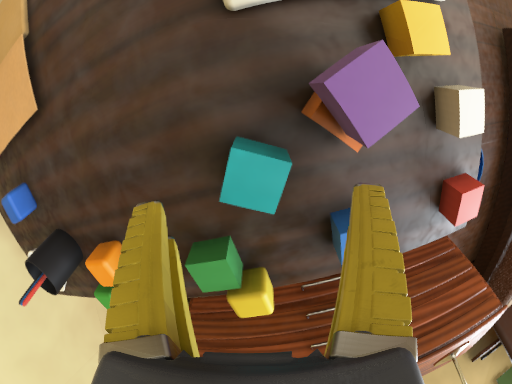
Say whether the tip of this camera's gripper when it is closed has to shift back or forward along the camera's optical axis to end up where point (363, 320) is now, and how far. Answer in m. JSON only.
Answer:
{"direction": "back", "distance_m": 0.094}

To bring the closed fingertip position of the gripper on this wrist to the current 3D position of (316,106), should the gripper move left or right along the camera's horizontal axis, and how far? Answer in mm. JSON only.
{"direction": "right", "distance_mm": 48}

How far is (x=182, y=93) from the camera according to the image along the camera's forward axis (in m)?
0.198

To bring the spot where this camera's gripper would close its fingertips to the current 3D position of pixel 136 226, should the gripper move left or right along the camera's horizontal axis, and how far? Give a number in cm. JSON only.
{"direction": "left", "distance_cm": 6.8}

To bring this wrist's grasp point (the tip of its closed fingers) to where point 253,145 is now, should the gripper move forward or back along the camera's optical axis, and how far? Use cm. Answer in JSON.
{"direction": "forward", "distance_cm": 5.8}

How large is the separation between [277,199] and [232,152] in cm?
5.9

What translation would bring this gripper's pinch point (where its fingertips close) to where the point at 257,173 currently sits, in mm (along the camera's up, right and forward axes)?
(34, 0, 45)

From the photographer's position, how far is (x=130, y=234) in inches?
4.02

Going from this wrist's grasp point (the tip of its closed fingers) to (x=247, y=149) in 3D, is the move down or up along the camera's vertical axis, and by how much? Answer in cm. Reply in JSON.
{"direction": "up", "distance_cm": 5.5}

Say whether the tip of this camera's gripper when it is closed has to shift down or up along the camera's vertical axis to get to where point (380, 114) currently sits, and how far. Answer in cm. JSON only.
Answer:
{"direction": "up", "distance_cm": 6.9}

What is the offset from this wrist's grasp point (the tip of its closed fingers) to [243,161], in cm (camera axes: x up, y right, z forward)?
(4.4, -1.2, 4.0)

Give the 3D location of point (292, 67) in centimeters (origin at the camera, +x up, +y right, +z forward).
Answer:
(11.8, 3.5, 18.6)

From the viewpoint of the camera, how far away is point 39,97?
185 mm

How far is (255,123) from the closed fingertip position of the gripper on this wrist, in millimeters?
109

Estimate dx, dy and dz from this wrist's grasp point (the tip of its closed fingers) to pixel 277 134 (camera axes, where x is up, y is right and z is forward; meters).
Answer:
(0.076, 0.020, 0.072)

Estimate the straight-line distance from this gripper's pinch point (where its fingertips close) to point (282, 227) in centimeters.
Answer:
12.9

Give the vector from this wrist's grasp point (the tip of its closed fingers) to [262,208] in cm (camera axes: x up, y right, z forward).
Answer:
(0.3, 0.5, 6.1)

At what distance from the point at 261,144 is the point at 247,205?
0.201 feet

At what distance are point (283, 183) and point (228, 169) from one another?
50 millimetres

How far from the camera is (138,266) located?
0.081m
